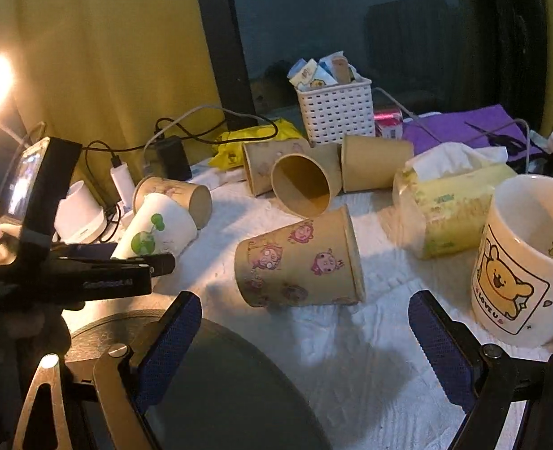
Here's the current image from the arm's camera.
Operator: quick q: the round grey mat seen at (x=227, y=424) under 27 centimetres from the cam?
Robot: yes
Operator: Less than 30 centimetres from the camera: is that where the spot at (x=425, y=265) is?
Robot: yes
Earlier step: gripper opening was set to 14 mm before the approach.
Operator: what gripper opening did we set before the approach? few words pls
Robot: 14 mm
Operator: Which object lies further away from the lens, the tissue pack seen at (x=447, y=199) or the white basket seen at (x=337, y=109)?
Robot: the white basket
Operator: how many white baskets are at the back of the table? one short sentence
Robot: There is one white basket at the back.
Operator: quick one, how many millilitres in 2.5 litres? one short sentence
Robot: 2.5 litres is 2500 millilitres.
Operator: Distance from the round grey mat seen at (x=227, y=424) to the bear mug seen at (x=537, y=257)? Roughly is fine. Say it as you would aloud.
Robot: twenty centimetres
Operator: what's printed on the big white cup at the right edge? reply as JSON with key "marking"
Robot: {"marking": "cartoon bear"}
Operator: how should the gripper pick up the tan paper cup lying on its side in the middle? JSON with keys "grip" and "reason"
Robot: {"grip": "light squeeze across the cup's body", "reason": "thin paper walls can crush"}
